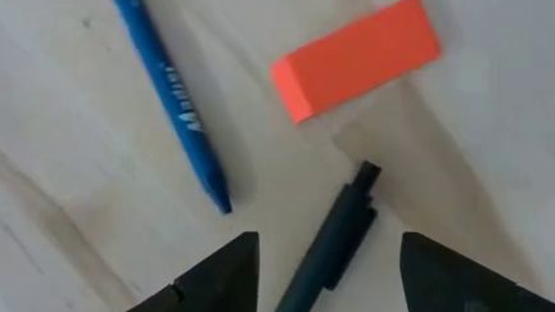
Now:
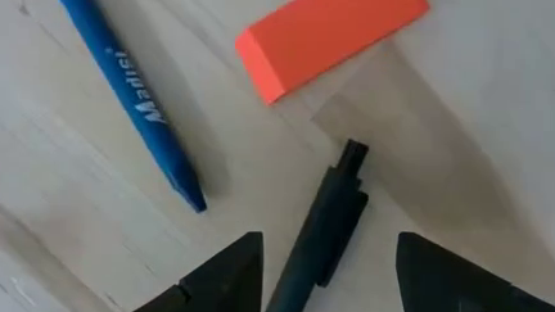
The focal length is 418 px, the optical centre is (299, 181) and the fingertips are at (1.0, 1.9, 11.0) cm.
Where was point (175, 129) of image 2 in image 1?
[211, 138]
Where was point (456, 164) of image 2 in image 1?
[456, 190]
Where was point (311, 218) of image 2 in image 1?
[325, 228]
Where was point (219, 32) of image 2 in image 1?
[258, 57]
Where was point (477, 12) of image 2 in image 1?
[482, 59]
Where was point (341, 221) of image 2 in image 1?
[350, 232]
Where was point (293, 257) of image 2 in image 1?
[306, 263]
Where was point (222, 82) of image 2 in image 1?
[257, 102]
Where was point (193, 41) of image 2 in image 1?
[234, 63]
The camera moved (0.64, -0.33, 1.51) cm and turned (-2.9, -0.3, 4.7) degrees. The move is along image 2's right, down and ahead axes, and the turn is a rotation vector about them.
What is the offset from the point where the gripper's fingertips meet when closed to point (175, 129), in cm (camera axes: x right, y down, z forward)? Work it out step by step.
In image 1: (211, 138)
Lens distortion: small
With the camera's turn undone = (211, 138) rotated by (2.9, 0.3, -4.7) degrees = (209, 124)
Parallax in x = 209 - 175 = 34 px
Pixels from centre = 209 - 299 = -90 px
Depth = (focal length * move right - pixels from centre * move ahead) / parallax = (418 * 0.64 - (-90) * 1.51) / 34 = (267.52 - (-135.9)) / 34 = 403.42 / 34 = 11.9 cm
Right of the camera = (x - centre x) * depth / focal length = (175 - 299) * 11.9 / 418 = -3.5 cm
Down from the camera = (y - centre y) * depth / focal length = (129 - 181) * 11.9 / 418 = -1.5 cm
Offset = (right, down, depth) - fingertips = (-3.5, -1.5, 11.9) - (1.0, 1.9, 11.0) = (-4.5, -3.4, 0.9) cm
Between the fingers? no
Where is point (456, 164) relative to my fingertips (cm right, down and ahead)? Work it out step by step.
In image 1: (456, 190)
Lens distortion: small
With the camera's turn undone = (456, 190) rotated by (2.9, 0.3, -4.7) degrees = (458, 156)
Parallax in y = 156 - 164 = -8 px, too small to triangulate
Estimated depth ~ 11.7 cm
Right of the camera = (x - centre x) * depth / focal length = (456 - 299) * 11.7 / 418 = 4.4 cm
Down from the camera = (y - centre y) * depth / focal length = (164 - 181) * 11.7 / 418 = -0.5 cm
Offset = (right, down, depth) - fingertips = (4.4, -0.5, 11.7) - (1.0, 1.9, 11.0) = (3.4, -2.4, 0.7) cm
Between the fingers? no
